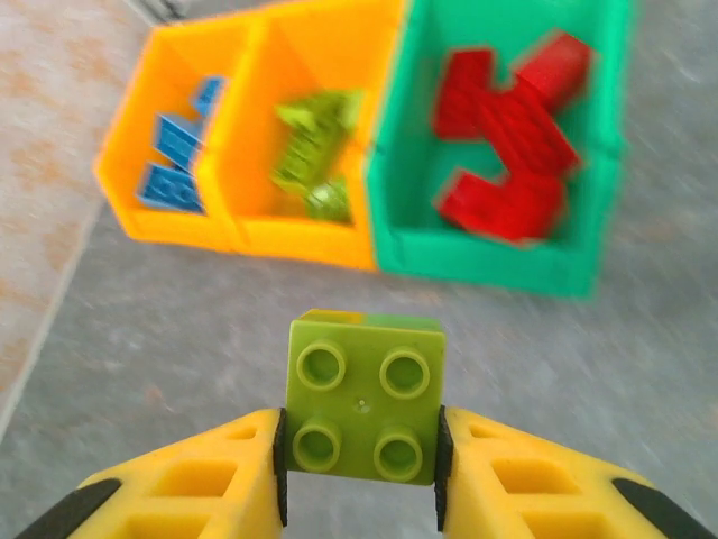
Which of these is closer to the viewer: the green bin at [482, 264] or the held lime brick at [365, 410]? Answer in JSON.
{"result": "held lime brick"}
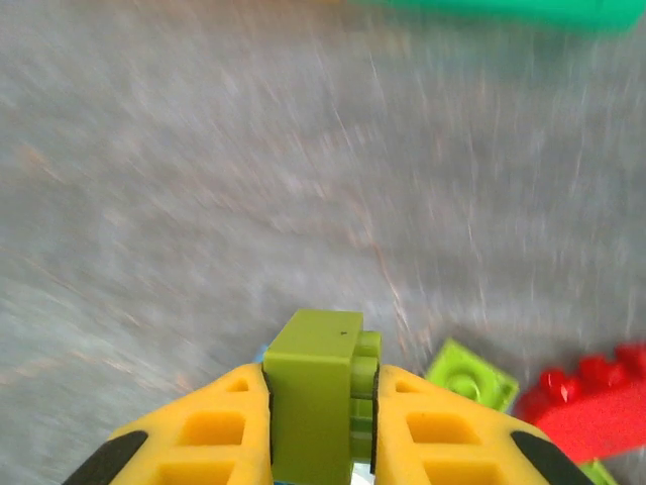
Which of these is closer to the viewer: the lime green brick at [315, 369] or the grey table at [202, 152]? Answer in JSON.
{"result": "lime green brick"}
